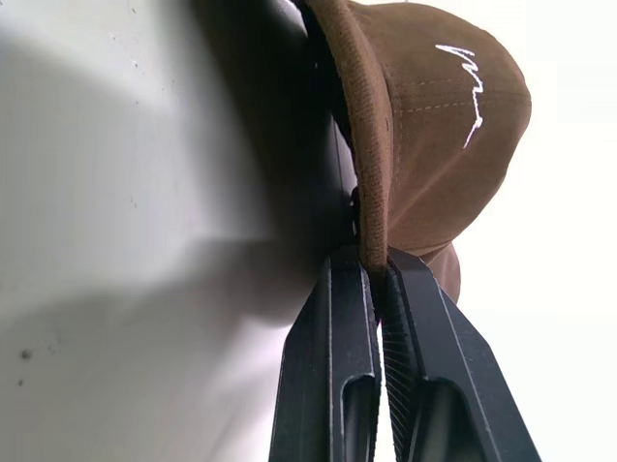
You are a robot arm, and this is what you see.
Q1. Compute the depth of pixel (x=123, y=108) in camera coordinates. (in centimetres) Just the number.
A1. 7.6

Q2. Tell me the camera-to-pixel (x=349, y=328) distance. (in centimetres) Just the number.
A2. 6.5

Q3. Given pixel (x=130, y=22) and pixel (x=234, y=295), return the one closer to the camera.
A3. pixel (x=130, y=22)

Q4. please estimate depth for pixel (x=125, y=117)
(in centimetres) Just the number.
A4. 7.6

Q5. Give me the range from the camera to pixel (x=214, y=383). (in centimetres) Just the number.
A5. 9.4

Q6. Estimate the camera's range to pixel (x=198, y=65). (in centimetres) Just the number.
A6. 9.2

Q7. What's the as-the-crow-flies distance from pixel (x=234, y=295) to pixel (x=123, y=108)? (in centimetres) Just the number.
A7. 5.1

